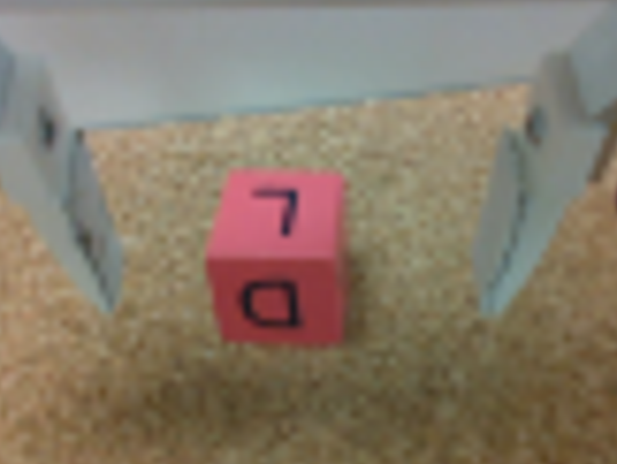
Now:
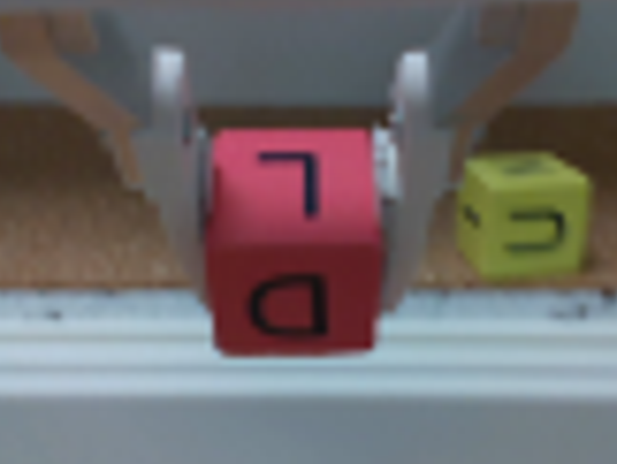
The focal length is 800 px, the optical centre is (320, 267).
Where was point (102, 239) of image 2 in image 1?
out of view
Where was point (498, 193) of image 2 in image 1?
out of view
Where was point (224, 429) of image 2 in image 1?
out of view
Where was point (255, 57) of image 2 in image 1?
out of view
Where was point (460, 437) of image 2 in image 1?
out of view
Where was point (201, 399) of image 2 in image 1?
out of view
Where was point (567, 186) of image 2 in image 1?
out of view
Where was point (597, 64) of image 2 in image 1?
out of view
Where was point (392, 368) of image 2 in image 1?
out of view
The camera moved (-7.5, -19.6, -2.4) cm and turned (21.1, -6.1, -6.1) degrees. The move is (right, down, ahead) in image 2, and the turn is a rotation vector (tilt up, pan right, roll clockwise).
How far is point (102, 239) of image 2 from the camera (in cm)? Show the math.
Same point in image 1: out of view, so can't triangulate
Depth ≈ 32.4 cm
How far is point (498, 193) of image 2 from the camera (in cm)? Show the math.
Same point in image 1: out of view, so can't triangulate
Depth ≈ 27.6 cm
